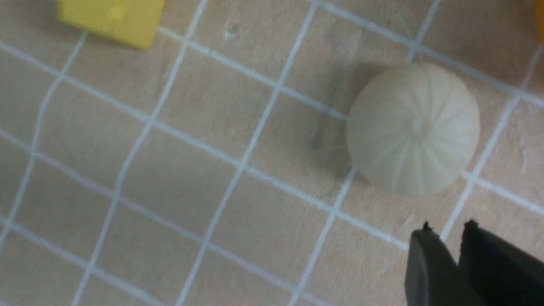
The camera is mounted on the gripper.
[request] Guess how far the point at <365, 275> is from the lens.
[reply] about 198 mm
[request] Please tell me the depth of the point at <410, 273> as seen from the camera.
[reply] about 104 mm
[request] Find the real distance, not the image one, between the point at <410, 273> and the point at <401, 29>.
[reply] about 128 mm
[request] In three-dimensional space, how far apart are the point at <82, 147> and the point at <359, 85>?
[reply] about 142 mm
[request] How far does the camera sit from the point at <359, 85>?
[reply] about 195 mm
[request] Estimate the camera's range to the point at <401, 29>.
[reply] about 194 mm
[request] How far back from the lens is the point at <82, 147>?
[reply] about 220 mm
